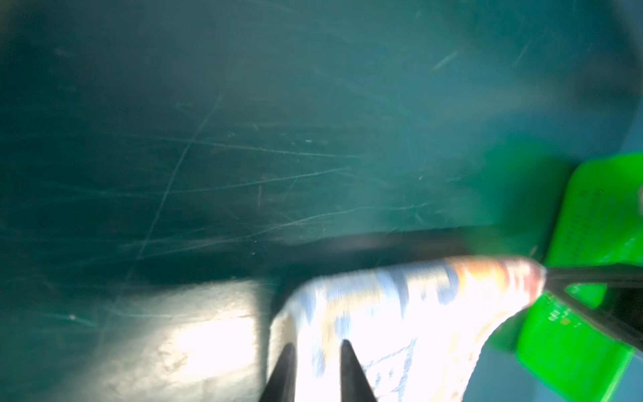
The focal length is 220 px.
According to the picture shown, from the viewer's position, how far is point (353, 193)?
13.2cm

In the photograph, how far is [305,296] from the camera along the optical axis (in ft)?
0.384

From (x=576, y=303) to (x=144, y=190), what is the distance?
1.070 ft

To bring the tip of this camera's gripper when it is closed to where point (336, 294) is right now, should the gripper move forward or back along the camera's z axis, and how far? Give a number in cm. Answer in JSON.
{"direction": "forward", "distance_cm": 3.0}

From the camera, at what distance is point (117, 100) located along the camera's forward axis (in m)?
0.075

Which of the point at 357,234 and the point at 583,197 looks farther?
the point at 583,197

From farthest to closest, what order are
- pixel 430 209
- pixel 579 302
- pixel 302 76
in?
pixel 579 302 > pixel 430 209 > pixel 302 76

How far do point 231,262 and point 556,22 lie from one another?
313mm

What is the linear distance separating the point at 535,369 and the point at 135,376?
1.583ft

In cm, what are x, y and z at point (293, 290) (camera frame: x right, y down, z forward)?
(-1.4, 4.4, 12.8)

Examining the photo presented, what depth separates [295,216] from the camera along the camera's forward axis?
11.7 cm

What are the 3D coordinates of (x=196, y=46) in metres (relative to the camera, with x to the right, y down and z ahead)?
(-0.044, -0.054, 0.081)

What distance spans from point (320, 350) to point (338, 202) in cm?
7.4

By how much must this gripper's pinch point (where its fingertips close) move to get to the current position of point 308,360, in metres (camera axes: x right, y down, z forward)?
(-0.005, 0.023, 0.022)

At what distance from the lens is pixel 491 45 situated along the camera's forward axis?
0.160m

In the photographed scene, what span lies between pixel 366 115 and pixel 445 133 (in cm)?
7.4

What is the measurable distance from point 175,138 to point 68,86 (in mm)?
30

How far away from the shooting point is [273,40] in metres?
0.093

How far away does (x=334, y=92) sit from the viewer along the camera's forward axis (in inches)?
4.38

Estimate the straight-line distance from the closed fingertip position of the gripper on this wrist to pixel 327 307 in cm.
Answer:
2.7

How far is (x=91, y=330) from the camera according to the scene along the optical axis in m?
0.086

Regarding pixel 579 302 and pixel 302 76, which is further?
pixel 579 302

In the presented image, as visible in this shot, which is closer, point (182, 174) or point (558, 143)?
point (182, 174)

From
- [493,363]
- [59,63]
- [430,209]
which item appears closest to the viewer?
[59,63]

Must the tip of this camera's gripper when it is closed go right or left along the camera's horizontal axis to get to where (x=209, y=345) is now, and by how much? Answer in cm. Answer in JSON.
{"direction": "left", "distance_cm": 5.3}

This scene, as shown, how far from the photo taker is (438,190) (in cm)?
17.1

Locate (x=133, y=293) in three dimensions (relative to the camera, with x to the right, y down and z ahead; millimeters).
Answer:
(-74, 32, 90)
